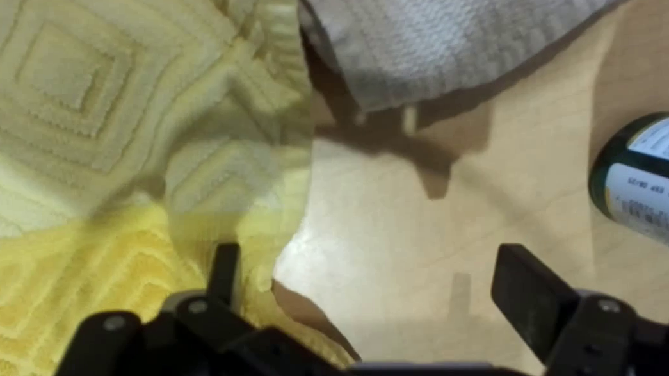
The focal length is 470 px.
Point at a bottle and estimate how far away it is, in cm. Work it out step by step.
Pixel: (645, 177)
Opposite edges: (638, 118), (638, 231)
Span in pixels = 231 - 118 = 113 px
Real span: about 4.6 cm
Depth = focal length * real span / span in pixels = 470 * 4.6 / 113 = 19.1 cm
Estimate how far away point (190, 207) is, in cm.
16.7
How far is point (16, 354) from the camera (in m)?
0.179
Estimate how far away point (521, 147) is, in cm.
19.3
